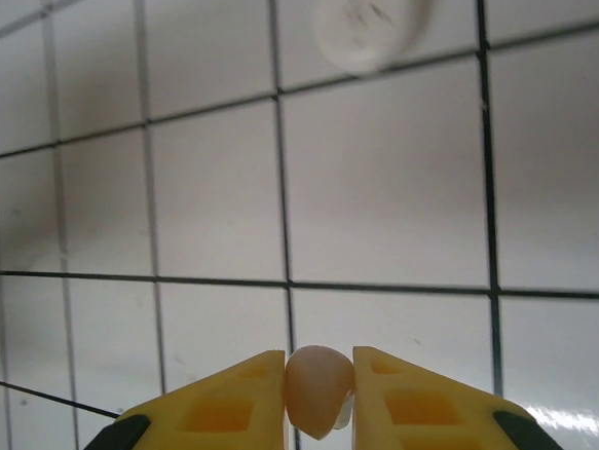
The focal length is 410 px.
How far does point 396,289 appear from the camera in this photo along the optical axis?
0.186 metres

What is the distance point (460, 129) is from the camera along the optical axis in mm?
169

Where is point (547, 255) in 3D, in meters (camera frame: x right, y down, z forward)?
(0.097, 0.012, 0.156)

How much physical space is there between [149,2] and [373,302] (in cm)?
22.7

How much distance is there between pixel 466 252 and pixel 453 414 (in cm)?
11.8

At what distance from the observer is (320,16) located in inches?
7.03

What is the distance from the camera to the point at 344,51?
0.173m

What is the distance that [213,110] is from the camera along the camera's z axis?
0.234m

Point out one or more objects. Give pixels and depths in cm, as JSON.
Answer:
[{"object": "earbud", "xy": [317, 388], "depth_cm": 7.9}]

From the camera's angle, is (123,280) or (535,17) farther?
(123,280)

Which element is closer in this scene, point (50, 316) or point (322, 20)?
point (322, 20)

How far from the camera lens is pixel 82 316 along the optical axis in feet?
0.999

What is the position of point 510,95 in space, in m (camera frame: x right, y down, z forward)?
(0.085, -0.052, 0.159)

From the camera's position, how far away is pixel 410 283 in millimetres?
183

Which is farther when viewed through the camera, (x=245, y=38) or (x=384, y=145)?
(x=245, y=38)

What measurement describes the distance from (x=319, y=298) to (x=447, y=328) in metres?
0.063

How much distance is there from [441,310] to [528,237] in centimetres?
4.7

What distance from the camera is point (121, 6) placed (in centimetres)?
26.7
